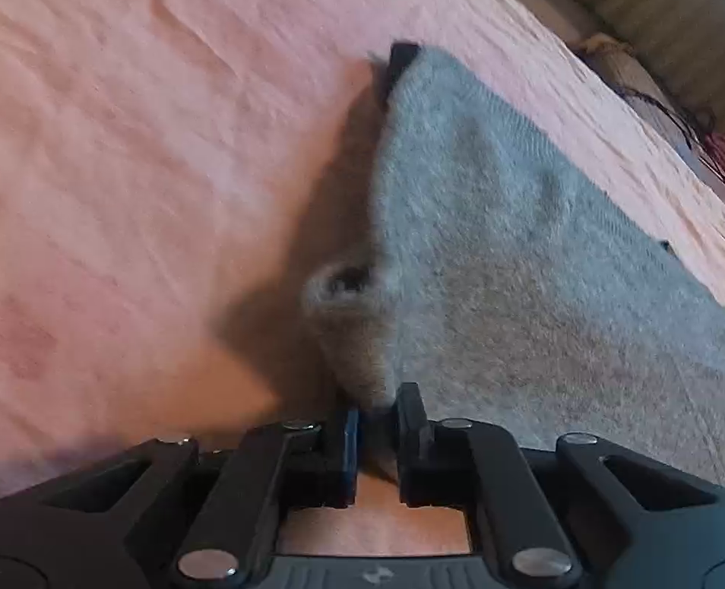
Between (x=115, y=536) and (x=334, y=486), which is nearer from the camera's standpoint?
(x=115, y=536)

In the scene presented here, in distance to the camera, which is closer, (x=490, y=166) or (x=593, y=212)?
(x=490, y=166)

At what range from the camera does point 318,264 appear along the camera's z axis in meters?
0.191

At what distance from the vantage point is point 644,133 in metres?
0.680

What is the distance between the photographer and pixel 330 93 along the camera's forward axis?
0.829 ft

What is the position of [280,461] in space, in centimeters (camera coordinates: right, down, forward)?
(-1.4, 2.7, 9.0)

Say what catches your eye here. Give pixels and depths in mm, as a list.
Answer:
- pink bed sheet (42, 96): 153 mm
- grey knitted garment (536, 272): 229 mm

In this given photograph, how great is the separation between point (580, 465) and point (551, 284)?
15.6 cm

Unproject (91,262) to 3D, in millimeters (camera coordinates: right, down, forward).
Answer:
(-72, -8, 140)

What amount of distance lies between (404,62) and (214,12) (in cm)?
10.0

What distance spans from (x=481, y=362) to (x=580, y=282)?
0.086 metres

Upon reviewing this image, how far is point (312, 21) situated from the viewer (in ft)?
0.926

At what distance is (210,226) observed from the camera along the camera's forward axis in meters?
0.171

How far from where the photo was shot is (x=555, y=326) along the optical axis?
21.9cm

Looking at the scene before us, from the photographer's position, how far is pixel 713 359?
30.0 centimetres

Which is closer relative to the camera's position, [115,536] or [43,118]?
[115,536]

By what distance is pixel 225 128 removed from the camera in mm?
198
